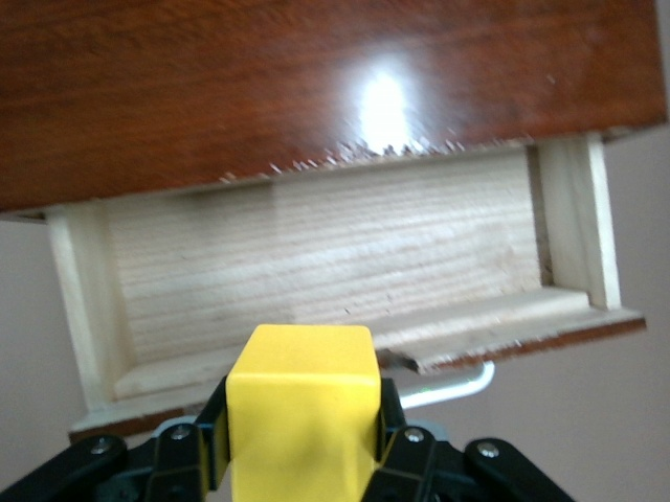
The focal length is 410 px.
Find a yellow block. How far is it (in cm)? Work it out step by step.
Pixel: (304, 386)
Opposite edges: (228, 413), (377, 413)
Apparent size = 377 − 228 = 149 px
True size ≈ 4.9 cm
Distance = focal length × true size ÷ apparent size = 410 × 4.9 ÷ 149 = 13.5 cm
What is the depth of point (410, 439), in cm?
11.2
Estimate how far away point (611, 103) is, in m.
0.208
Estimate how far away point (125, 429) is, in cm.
21.0
